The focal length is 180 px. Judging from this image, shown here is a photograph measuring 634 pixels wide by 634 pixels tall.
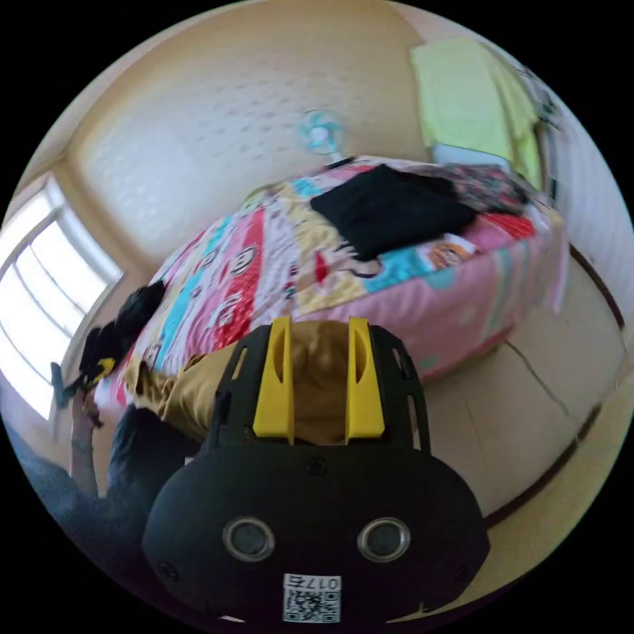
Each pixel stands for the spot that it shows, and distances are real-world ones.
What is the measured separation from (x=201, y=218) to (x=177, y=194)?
0.988 feet

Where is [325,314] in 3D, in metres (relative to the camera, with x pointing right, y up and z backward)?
(0.010, 0.011, -0.258)

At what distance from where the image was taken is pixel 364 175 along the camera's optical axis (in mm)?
373

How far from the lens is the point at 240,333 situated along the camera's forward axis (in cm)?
29.5

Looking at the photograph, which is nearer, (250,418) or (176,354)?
(250,418)

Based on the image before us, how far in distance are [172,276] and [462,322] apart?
121.5 cm

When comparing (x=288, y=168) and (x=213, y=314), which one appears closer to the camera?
(x=213, y=314)

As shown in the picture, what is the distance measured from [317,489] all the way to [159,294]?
946 mm

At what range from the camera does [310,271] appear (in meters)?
0.32

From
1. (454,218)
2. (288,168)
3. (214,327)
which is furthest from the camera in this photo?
(288,168)

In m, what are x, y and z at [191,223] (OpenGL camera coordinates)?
(-1.069, 0.833, -1.220)

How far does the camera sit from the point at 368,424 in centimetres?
6.1

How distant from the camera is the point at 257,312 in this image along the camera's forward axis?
0.991 ft

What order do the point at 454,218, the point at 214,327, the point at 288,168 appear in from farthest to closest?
the point at 288,168
the point at 214,327
the point at 454,218

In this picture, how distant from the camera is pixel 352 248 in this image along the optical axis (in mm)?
334

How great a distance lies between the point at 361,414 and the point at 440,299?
245 mm

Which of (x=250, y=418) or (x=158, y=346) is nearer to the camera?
(x=250, y=418)

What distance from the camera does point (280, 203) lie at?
759mm

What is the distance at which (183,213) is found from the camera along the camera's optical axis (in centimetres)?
113.8

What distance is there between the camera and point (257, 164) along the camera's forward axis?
40.04 inches

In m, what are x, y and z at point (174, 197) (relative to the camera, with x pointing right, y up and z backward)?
(-1.152, 1.001, -1.019)

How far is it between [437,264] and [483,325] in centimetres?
19.0

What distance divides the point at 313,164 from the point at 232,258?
112.2cm
